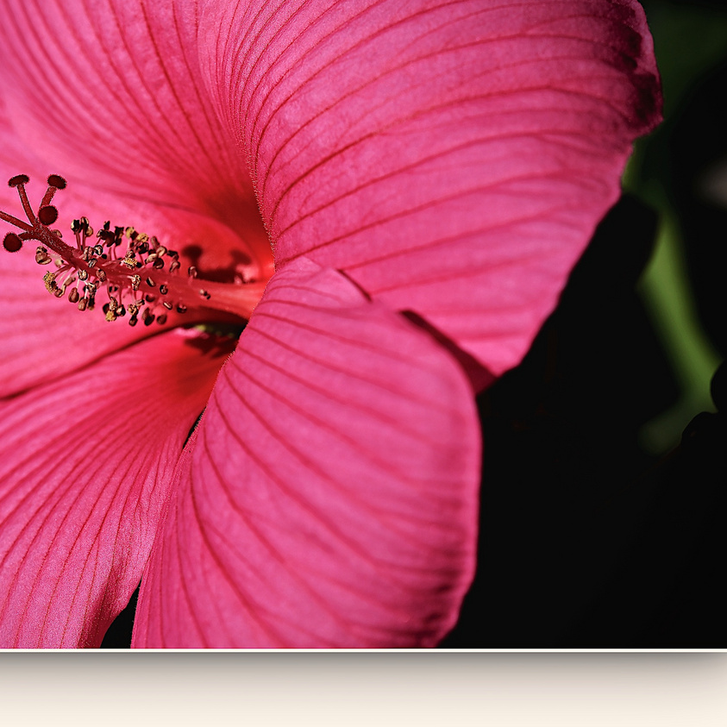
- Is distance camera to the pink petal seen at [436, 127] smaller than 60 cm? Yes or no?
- Yes.
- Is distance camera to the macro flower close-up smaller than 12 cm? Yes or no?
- No.
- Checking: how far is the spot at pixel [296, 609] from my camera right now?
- ~26 cm.
